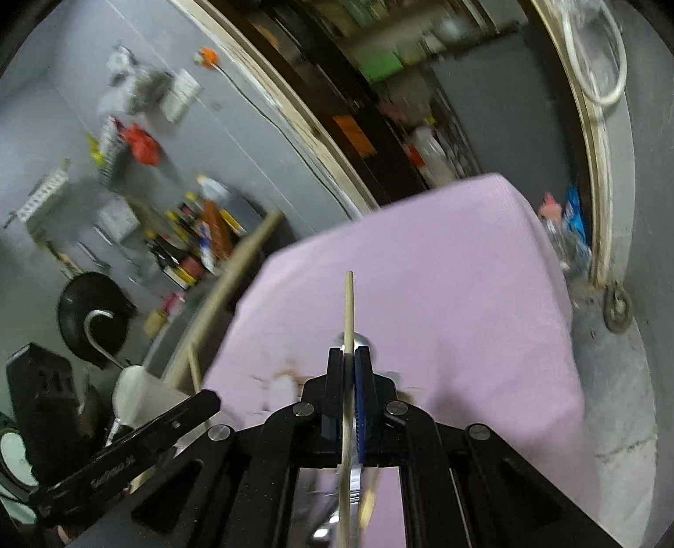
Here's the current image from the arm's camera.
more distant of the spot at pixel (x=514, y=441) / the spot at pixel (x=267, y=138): the spot at pixel (x=267, y=138)
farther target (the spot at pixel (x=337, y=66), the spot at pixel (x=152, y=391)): the spot at pixel (x=337, y=66)
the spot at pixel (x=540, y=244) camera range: 215 millimetres
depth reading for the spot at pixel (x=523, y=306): 178 millimetres
